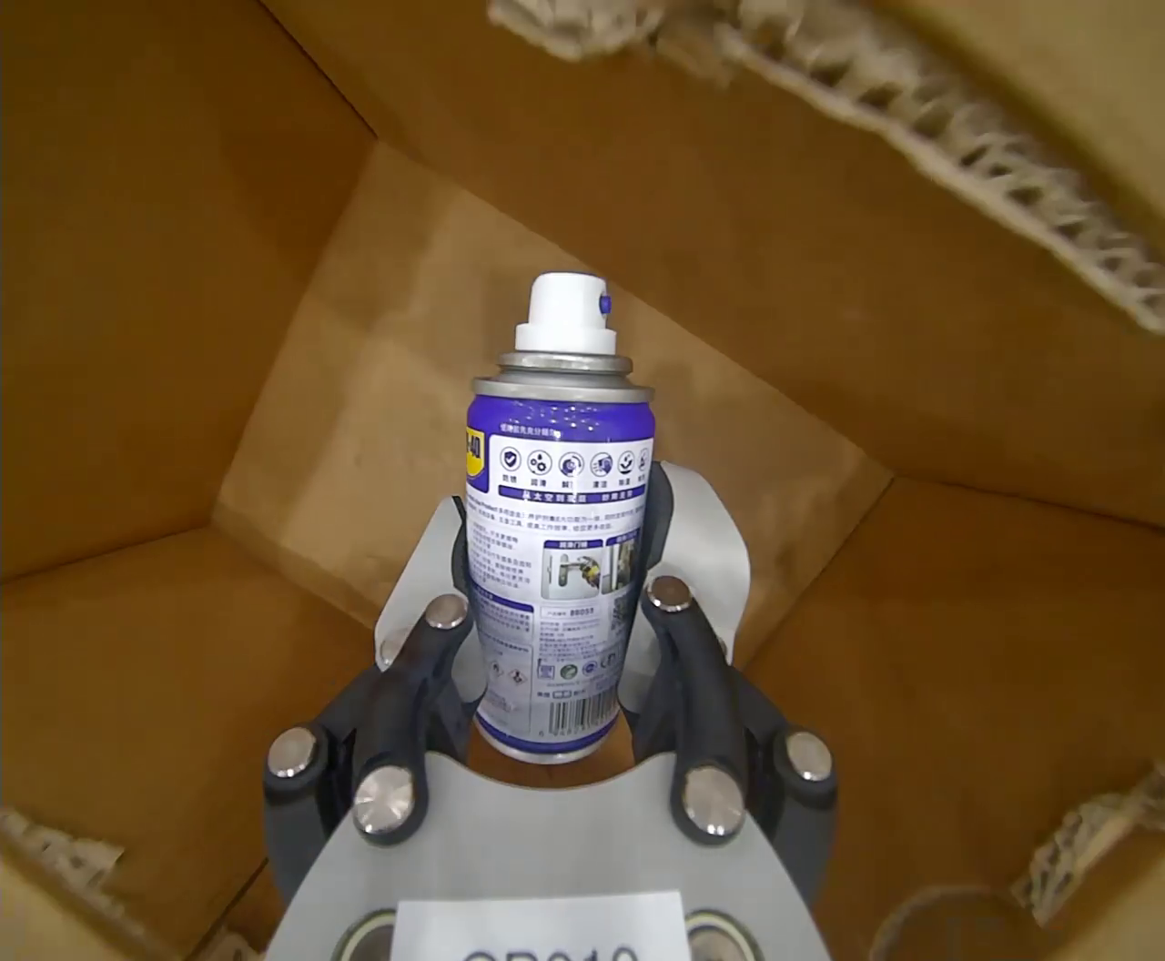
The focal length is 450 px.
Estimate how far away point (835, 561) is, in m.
0.208
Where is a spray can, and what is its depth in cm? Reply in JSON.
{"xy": [555, 474], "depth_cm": 9.2}
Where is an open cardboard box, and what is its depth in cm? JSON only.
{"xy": [136, 274], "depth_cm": 14.1}
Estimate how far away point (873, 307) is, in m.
0.097
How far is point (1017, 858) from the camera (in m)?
0.093
